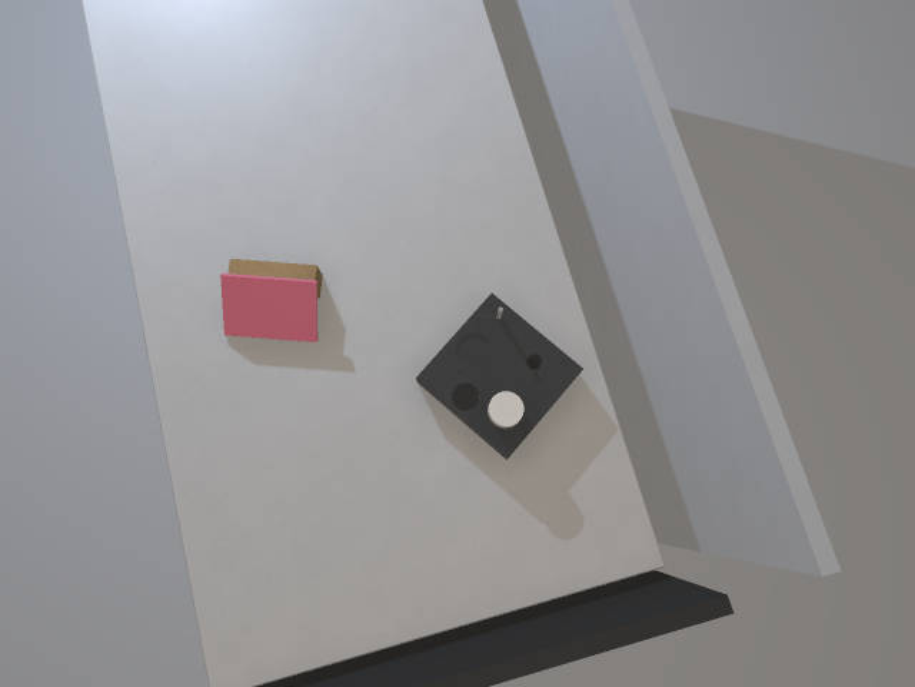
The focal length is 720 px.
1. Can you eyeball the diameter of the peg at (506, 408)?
About 4.6 centimeters
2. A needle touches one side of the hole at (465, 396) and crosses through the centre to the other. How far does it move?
About 3.8 centimeters
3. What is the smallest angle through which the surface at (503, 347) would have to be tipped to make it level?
About 0°
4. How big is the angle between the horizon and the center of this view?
About 78°
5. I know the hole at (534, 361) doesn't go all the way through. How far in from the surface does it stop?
About 3.6 centimeters
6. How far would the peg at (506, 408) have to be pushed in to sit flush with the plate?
About 2.6 centimeters
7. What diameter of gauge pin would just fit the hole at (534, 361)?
About 2.2 centimeters
